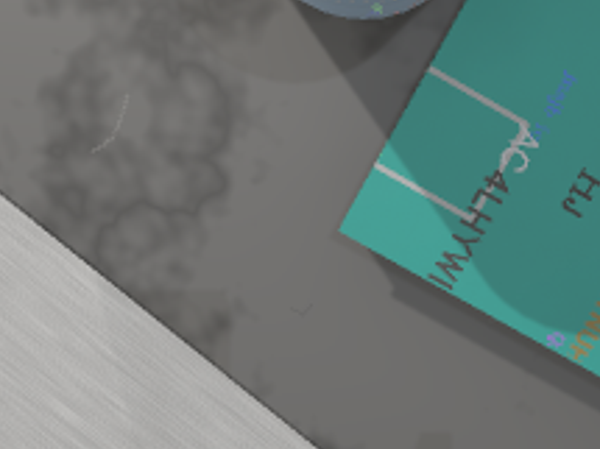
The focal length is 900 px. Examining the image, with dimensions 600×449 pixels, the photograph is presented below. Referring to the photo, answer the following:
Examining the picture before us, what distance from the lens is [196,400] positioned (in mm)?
1049

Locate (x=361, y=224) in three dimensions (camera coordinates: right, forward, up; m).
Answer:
(0.019, 0.277, 0.000)

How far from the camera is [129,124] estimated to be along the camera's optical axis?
0.994ft

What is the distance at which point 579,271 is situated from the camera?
10.70 inches

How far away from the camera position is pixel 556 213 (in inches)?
10.64

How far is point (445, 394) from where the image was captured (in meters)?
0.303

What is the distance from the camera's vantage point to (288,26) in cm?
29.4

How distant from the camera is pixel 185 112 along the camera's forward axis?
0.987 feet

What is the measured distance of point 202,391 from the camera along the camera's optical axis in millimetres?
1047

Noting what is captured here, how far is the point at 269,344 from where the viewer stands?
307 mm

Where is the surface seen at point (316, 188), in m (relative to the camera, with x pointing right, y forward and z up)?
(0.006, 0.299, 0.012)
